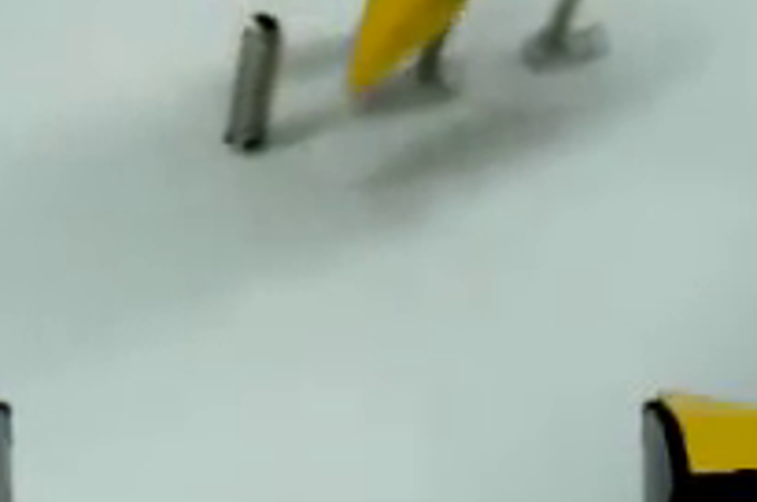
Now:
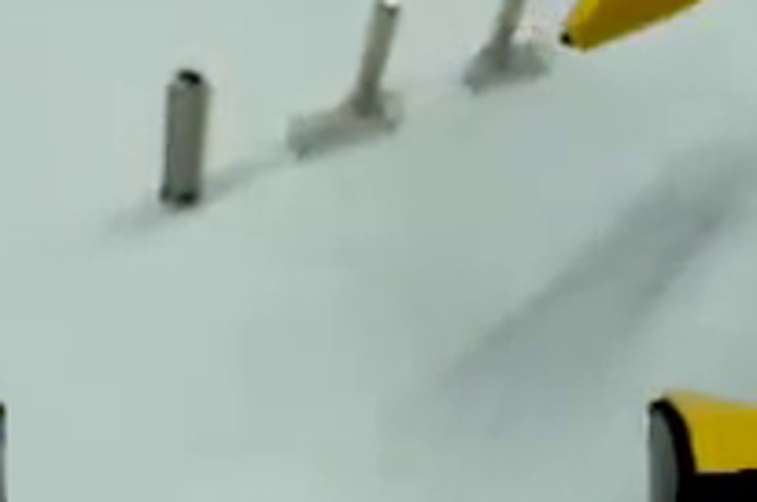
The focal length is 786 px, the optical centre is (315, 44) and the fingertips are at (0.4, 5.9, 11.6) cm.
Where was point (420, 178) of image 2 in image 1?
[477, 145]
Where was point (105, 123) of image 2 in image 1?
[164, 72]
